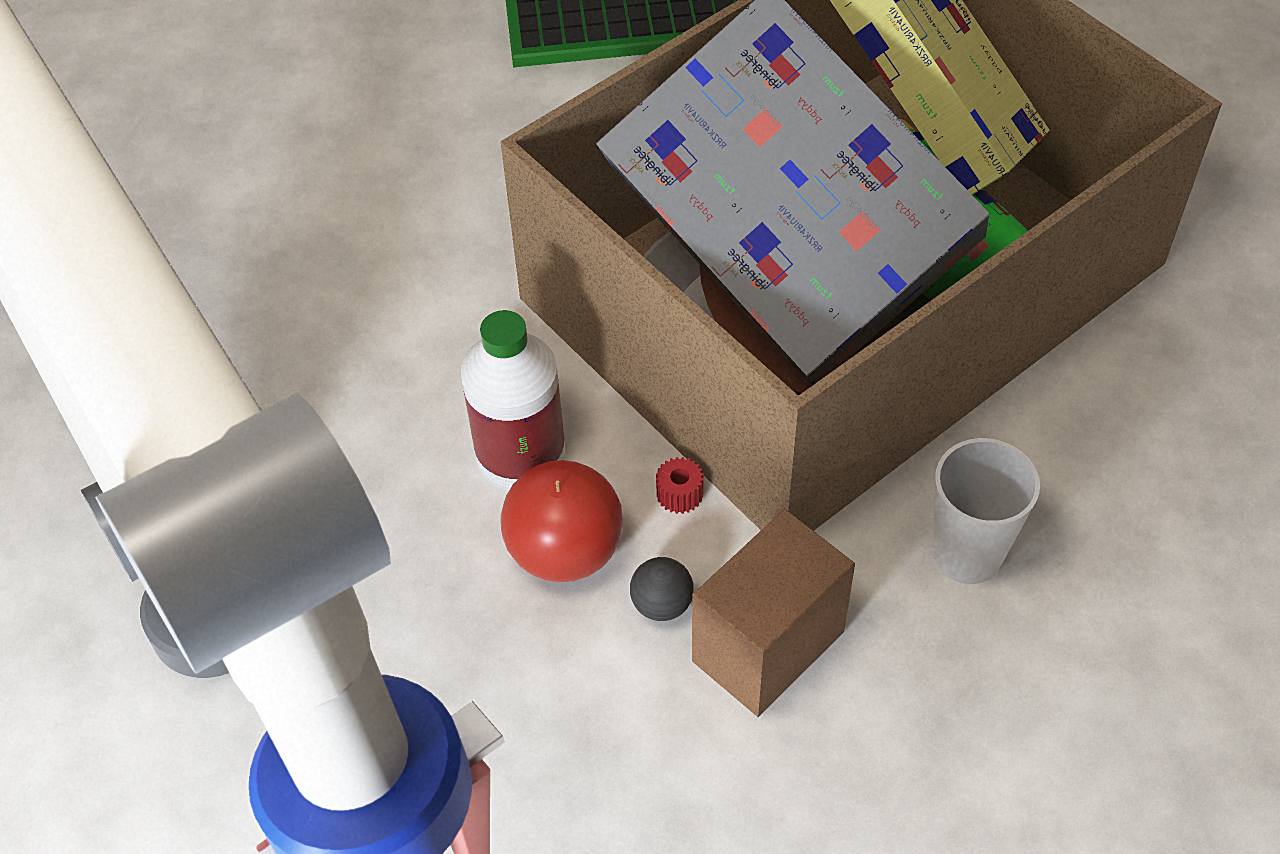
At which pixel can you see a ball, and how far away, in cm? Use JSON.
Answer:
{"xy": [661, 589], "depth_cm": 110.4}

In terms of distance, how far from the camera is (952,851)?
1.04 m

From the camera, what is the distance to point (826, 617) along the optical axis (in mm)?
1076

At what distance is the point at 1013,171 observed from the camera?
1362 millimetres

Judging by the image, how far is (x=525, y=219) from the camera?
1.20 metres

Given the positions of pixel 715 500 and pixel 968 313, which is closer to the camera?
pixel 968 313

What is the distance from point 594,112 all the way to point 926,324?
11.61 inches

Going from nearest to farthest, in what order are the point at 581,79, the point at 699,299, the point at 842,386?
the point at 842,386, the point at 699,299, the point at 581,79

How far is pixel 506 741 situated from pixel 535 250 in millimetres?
356

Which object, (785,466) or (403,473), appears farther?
(403,473)

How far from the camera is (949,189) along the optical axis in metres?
1.10

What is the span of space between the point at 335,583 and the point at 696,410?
2.092 ft

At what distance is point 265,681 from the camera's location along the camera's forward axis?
0.56 m

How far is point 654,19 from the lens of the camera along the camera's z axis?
4.771ft

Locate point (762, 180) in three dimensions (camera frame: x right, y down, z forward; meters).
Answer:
(0.081, -0.163, 1.118)

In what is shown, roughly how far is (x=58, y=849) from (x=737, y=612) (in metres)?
0.45

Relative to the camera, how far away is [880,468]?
1182 millimetres

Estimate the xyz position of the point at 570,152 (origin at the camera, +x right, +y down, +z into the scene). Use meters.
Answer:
(-0.050, -0.197, 1.210)
